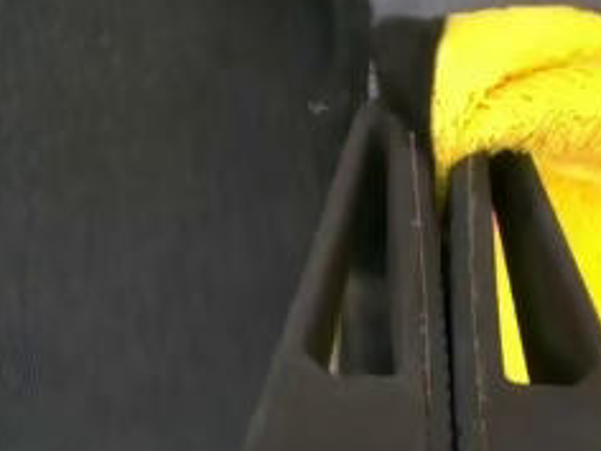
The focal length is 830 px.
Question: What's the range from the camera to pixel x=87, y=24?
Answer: 7 inches.

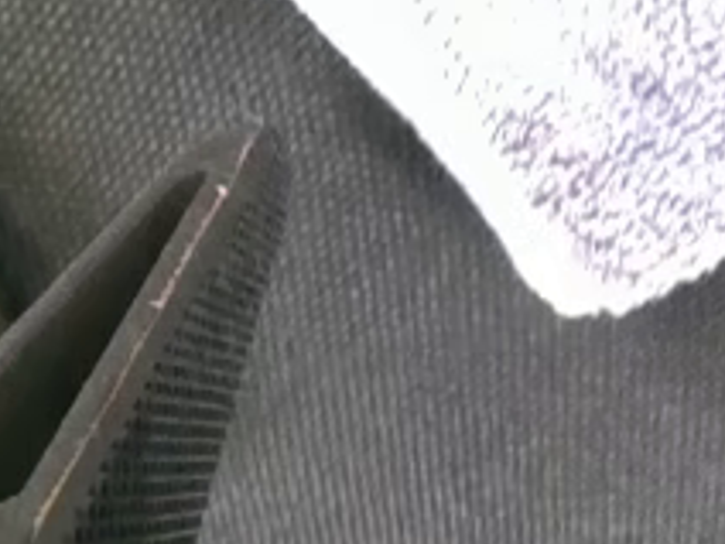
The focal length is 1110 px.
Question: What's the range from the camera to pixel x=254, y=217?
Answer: 5 inches.

